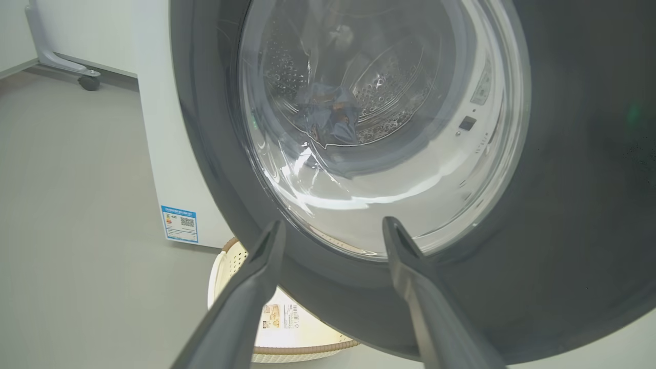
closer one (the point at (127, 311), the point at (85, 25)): the point at (127, 311)
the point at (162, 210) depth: 46.6 cm
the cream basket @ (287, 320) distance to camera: 48.6 cm
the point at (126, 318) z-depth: 41.5 cm
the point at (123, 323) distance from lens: 40.8 cm
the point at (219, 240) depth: 53.5 cm
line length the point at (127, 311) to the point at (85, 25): 88.7 cm
